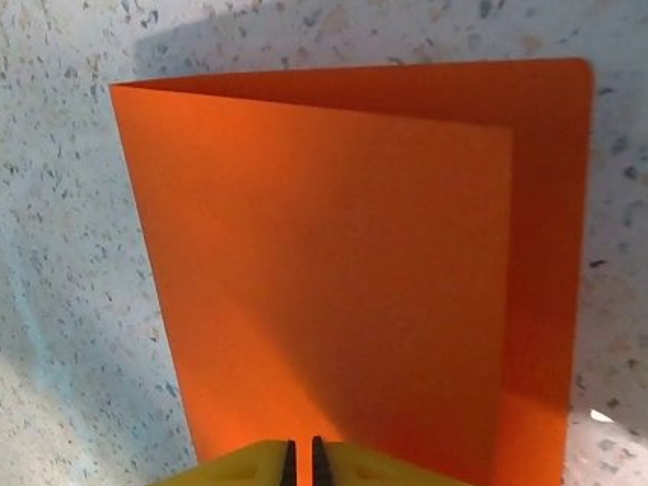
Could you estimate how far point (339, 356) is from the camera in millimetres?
93

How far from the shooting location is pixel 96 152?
0.521 feet

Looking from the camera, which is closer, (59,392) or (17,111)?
(17,111)

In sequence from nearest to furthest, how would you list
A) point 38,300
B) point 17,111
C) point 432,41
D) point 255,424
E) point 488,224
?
point 488,224
point 432,41
point 255,424
point 17,111
point 38,300

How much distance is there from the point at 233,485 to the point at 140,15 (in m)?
0.10

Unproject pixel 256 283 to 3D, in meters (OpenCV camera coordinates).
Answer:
(-0.011, 0.007, 0.100)

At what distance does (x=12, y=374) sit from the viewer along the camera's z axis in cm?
25.4

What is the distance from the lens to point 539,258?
79 mm

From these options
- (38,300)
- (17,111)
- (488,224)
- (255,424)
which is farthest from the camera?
(38,300)

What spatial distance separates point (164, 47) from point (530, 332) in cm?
9.6

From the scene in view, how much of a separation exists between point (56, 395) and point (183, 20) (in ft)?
0.56

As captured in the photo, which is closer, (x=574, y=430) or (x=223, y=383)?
(x=574, y=430)

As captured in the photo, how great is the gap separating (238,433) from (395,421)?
48mm

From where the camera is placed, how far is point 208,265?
108 millimetres

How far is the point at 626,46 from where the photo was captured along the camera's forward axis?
0.254 ft

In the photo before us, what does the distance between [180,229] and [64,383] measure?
14.4 centimetres

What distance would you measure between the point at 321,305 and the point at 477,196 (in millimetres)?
33

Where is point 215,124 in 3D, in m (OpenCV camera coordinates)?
(-0.017, -0.019, 0.093)

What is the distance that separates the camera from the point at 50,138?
0.561ft

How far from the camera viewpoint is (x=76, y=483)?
0.25 meters

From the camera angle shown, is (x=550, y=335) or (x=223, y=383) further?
(x=223, y=383)

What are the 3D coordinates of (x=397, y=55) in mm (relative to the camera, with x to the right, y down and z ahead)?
(12, -30, 97)

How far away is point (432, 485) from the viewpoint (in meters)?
0.07
